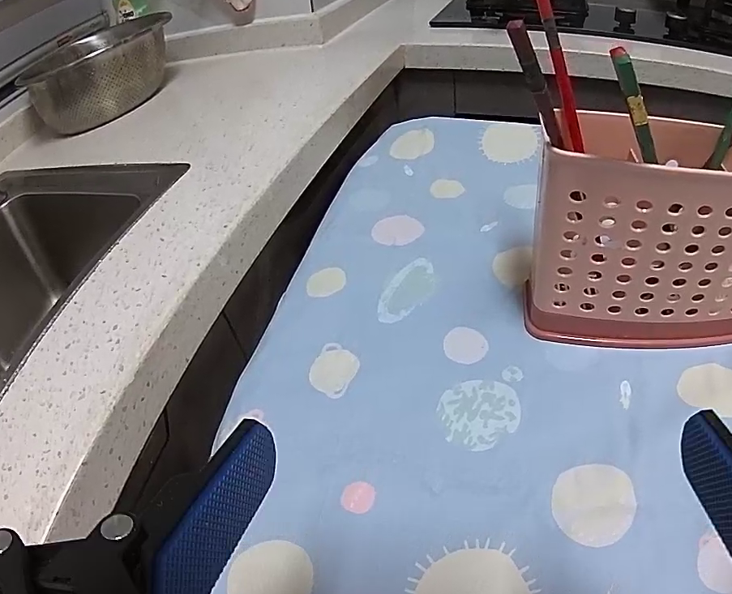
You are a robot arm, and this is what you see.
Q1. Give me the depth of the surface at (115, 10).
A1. 70.7 centimeters

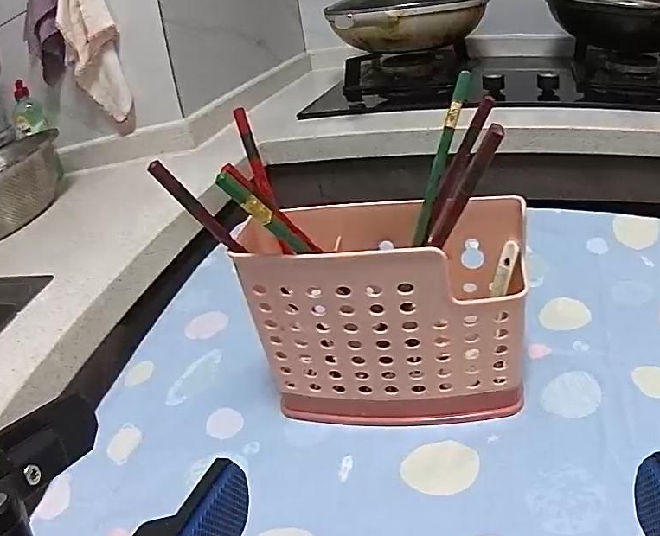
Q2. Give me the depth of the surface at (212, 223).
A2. 32.3 centimeters

